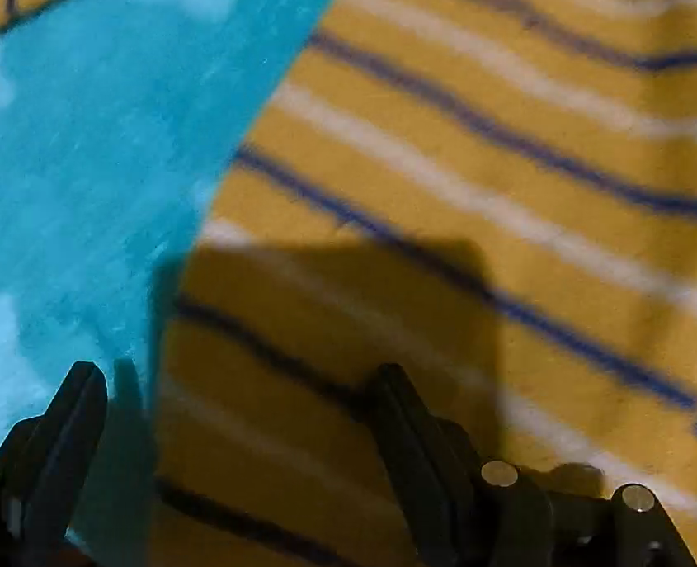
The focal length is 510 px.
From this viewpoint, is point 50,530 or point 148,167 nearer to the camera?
point 50,530

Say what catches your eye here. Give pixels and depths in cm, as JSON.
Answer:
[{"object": "sweater", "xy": [575, 163], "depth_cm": 12.3}]

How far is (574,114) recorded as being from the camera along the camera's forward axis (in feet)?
0.411

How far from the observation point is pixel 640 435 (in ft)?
0.370

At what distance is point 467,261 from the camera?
125 mm

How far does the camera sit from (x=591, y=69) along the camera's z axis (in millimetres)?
126

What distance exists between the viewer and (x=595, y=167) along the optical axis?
121 mm

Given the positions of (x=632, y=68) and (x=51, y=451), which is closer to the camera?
(x=51, y=451)

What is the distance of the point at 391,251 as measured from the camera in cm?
12.7

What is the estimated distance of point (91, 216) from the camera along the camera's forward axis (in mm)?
143

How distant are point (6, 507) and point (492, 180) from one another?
0.420 ft

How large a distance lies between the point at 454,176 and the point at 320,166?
0.116 feet

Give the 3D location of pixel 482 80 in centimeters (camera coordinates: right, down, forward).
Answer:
(4.0, -5.5, 13.0)

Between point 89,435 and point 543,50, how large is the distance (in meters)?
0.154

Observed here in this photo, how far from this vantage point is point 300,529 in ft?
0.384

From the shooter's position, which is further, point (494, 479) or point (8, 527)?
point (494, 479)

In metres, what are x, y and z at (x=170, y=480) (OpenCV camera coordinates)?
(-0.044, 0.053, 0.120)

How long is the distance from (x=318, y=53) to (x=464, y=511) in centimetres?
12.1
